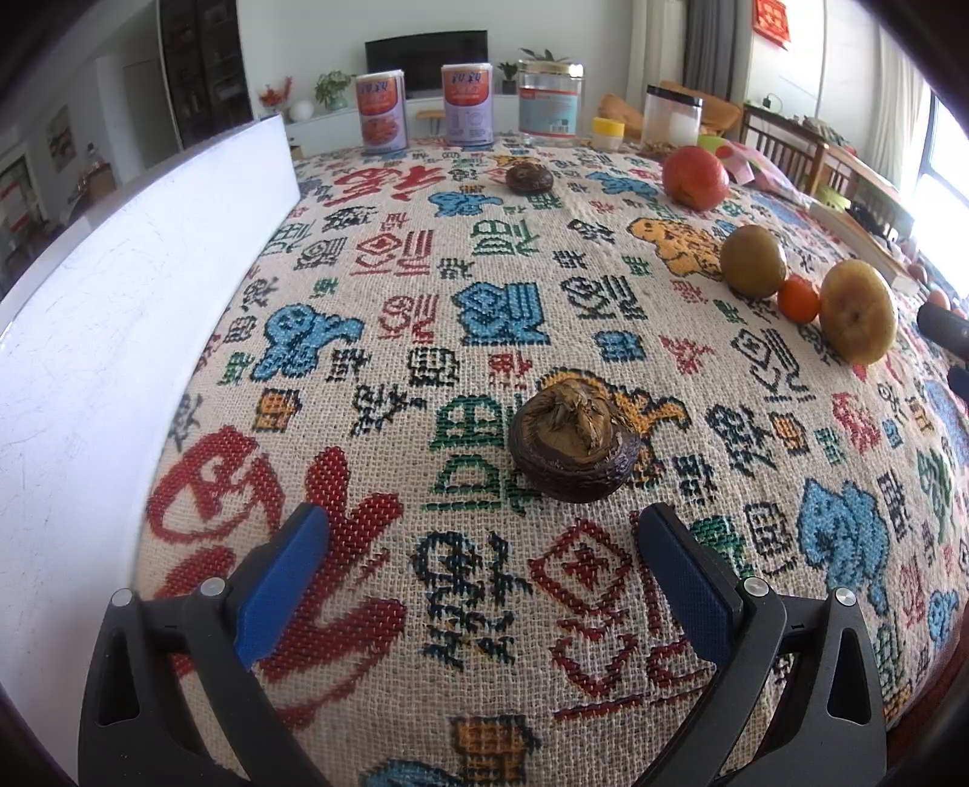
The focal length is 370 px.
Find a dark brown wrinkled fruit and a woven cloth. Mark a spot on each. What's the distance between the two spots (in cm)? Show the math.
Dark brown wrinkled fruit: at (576, 449), depth ≈ 10.1 cm
Woven cloth: at (479, 629), depth ≈ 9.2 cm
Gap across the image ≈ 5.8 cm
Depth gap = 10.1 - 9.2 = 0.9 cm
Distance = √(gap across the image² + depth gap²) = √(5.8² + 0.9²) = 5.9 cm
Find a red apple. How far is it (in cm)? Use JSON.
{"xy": [694, 178], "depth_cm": 24.9}
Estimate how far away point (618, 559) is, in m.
0.103
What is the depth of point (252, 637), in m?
0.055
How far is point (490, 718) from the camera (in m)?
0.074
